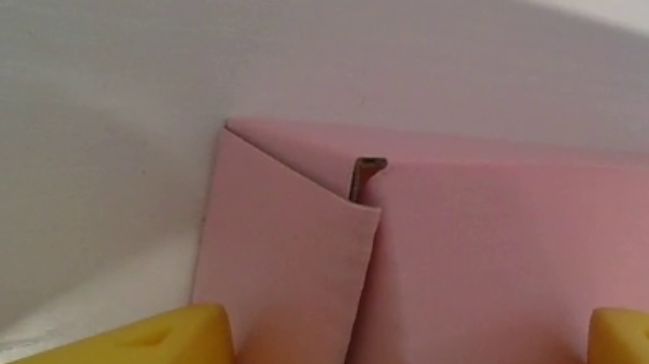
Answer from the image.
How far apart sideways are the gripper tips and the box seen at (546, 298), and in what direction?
Right by 18 mm
